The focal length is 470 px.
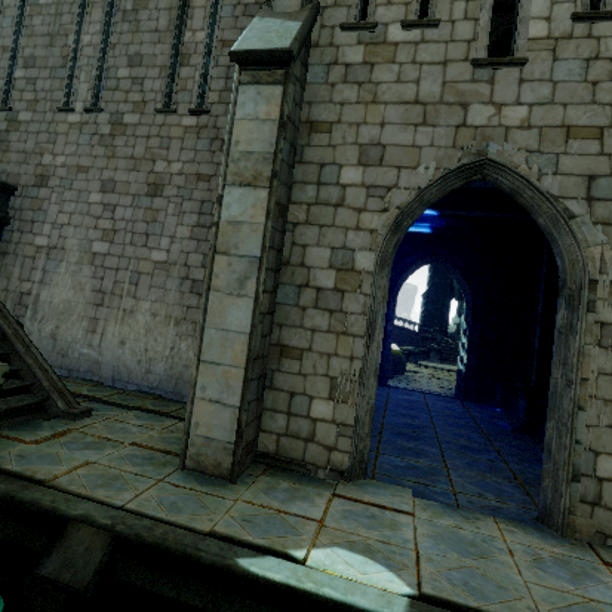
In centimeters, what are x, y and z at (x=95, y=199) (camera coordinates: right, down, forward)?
(-561, -285, 1187)

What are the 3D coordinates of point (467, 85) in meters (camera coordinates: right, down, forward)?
(2.40, -3.35, 7.21)

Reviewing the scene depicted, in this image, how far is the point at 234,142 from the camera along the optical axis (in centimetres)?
677

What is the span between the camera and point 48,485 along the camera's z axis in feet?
18.3

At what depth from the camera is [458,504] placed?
7331 mm

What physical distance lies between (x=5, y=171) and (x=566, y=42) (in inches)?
535

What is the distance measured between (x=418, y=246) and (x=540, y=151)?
36.6 ft

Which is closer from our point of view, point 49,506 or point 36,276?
point 49,506

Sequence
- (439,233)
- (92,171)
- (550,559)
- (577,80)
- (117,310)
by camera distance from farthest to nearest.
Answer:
1. (439,233)
2. (92,171)
3. (117,310)
4. (577,80)
5. (550,559)

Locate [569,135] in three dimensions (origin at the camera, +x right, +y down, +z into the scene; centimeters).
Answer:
(367, -243, 695)

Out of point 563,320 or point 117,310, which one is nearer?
point 563,320

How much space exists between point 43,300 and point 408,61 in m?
10.2

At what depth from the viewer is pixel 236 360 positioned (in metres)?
6.68

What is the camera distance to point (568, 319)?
23.2 ft

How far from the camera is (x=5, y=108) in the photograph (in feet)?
41.9

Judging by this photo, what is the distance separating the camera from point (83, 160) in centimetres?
1211

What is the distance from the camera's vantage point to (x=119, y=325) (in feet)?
36.8

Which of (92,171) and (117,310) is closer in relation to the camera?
(117,310)

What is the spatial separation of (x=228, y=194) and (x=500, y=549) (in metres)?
5.67

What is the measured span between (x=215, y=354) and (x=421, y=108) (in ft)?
16.0

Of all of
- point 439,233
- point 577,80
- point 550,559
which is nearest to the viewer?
point 550,559

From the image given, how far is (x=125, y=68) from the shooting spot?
1215 centimetres

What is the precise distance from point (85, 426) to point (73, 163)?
775 cm
